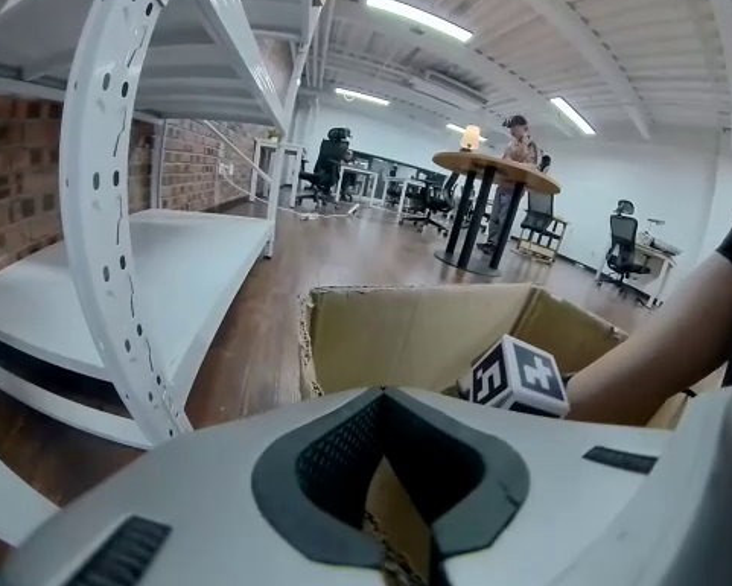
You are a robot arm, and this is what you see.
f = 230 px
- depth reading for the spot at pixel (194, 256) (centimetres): 48.3
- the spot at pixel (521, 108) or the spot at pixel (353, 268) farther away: spot at pixel (521, 108)
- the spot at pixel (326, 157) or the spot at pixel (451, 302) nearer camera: spot at pixel (451, 302)
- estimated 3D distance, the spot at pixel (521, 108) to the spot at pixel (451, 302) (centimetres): 533.9
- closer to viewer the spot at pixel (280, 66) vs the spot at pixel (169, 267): spot at pixel (169, 267)
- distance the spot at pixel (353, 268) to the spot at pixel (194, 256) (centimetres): 76.9
